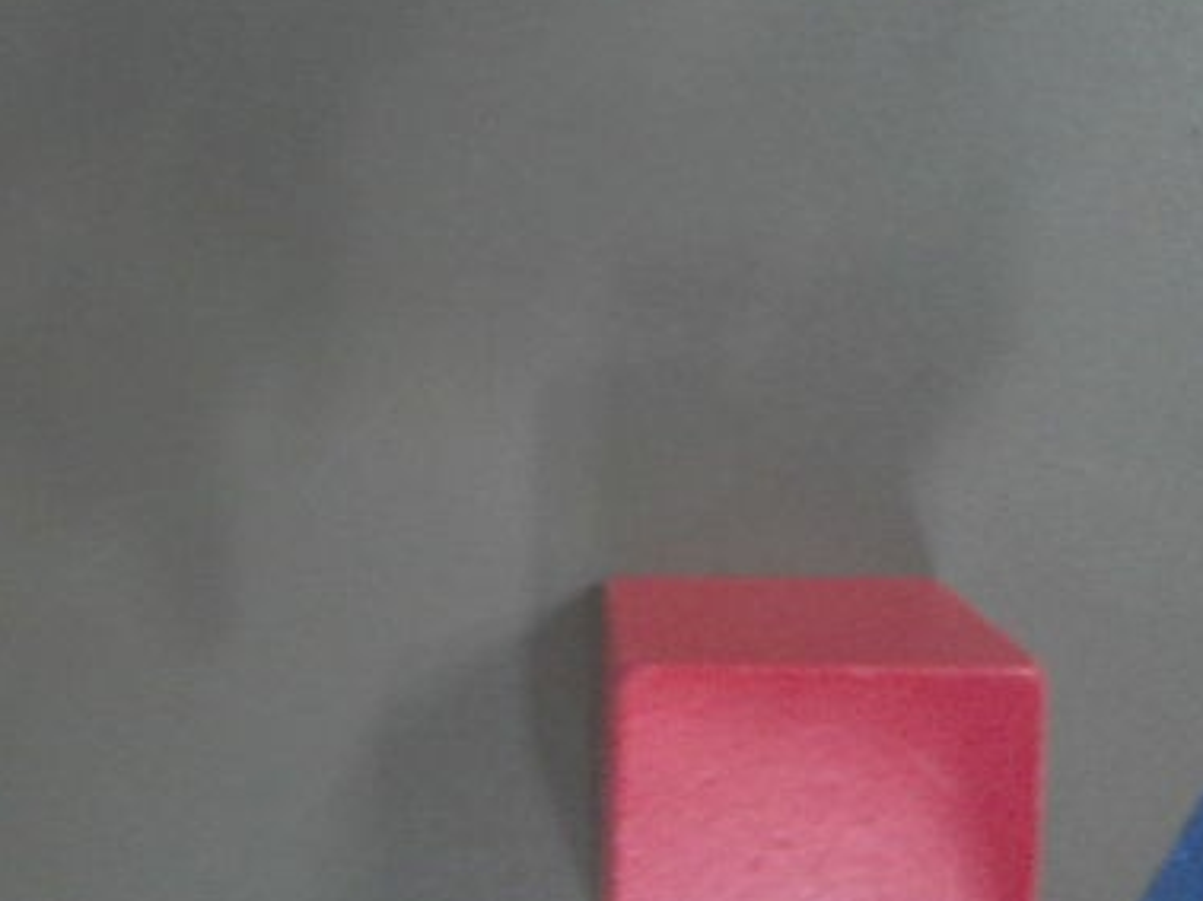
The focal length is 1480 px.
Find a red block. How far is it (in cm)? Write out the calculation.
Position in the image: (825, 740)
Edges: (609, 826), (1035, 826)
Apparent size = 1035 - 609 = 426 px
Physical size ~ 4.9 cm
Depth = focal length * physical size / apparent size = 1480 * 4.9 / 426 = 17.0 cm
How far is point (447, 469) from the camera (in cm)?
21.5
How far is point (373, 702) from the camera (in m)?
0.216
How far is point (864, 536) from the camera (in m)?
0.218
